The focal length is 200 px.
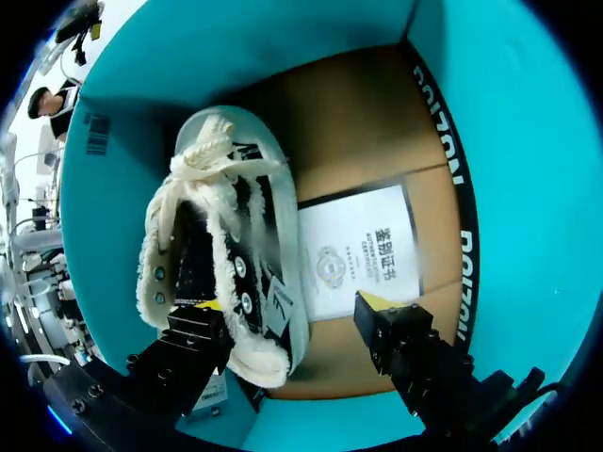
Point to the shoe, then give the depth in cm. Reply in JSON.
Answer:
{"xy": [217, 254], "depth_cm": 8.8}

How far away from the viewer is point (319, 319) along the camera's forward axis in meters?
0.18

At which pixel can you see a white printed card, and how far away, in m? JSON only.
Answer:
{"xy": [353, 250], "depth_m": 0.167}

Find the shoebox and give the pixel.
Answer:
(236,47)

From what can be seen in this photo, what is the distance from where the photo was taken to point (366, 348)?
16.9cm

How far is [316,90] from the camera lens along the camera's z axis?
15.9 cm

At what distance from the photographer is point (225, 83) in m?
0.15

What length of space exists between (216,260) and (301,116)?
0.15 m

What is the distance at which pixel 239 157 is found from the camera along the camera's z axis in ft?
0.39

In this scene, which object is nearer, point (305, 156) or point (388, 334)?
point (388, 334)

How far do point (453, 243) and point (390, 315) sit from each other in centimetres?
12.1

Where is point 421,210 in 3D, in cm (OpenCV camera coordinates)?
(10.2, -1.1, 14.8)

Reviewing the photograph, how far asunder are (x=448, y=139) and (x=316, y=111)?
0.392 ft

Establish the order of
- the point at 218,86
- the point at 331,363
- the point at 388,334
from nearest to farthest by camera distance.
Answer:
the point at 388,334 < the point at 218,86 < the point at 331,363

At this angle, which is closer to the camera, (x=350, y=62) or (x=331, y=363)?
(x=350, y=62)

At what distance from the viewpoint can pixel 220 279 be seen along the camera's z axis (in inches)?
3.35

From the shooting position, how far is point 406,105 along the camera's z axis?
0.457 feet

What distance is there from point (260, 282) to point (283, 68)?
0.631 ft

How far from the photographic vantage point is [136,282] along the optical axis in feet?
0.36

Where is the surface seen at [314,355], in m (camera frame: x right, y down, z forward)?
(0.014, 0.145, 0.183)
